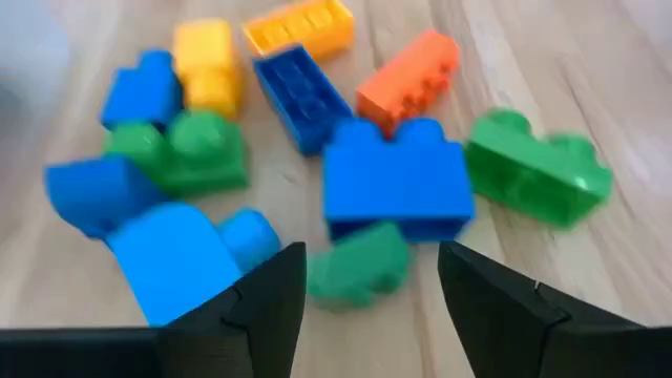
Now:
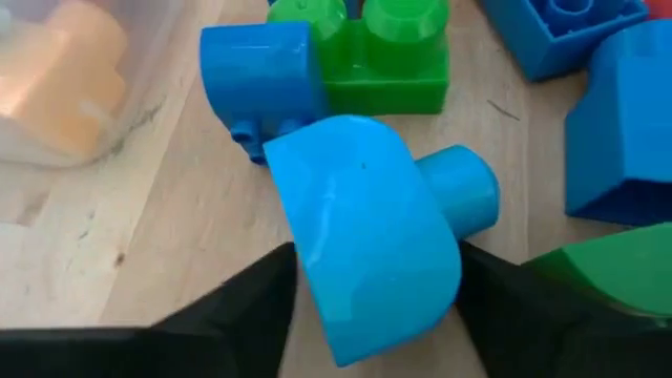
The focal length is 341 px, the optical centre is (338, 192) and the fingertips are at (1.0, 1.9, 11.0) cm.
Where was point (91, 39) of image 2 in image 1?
out of view
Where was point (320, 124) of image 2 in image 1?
[145, 216]
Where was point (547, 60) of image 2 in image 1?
[303, 146]
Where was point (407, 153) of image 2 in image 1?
[208, 224]
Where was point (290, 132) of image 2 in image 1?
[125, 226]
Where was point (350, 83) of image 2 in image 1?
[177, 179]
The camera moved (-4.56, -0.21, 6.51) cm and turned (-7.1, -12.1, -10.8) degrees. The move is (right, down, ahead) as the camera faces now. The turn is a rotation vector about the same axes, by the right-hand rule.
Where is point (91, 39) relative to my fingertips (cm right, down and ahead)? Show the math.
In image 1: out of view, so can't triangulate
Depth ≈ 12.9 cm
Right of the camera ≈ -9.5 cm
Down from the camera ≈ -5.9 cm
Offset = (right, down, depth) - fingertips = (-9.5, -5.9, 12.9) - (1.0, 1.9, 11.0) = (-10.5, -7.8, 1.9) cm
Would the fingertips close on that exact spot? no
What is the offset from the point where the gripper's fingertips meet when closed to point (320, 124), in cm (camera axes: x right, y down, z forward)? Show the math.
In image 1: (145, 216)
Lens distortion: small
With the camera's turn undone = (145, 216) rotated by (7.1, 12.1, 10.8) degrees = (233, 146)
Disparity in x = 233 - 320 = -87 px
Pixels from centre = 233 - 338 = -105 px
Depth = (focal length · move right - pixels from centre · move ahead) / disparity = (341 · (-4.56) - (-105) · 6.51) / (-87) = (-1554.96 - (-683.55)) / (-87) = -871.41 / (-87) = 10.0 cm
Right of the camera = (x - centre x) · depth / focal length = (320 - 338) · 10.0 / 341 = -0.5 cm
Down from the camera = (y - centre y) · depth / focal length = (124 - 192) · 10.0 / 341 = -2.0 cm
Offset = (right, down, depth) - fingertips = (-0.5, -2.0, 10.0) - (1.0, 1.9, 11.0) = (-1.5, -3.9, -1.0) cm
Would the fingertips close on that exact spot? no
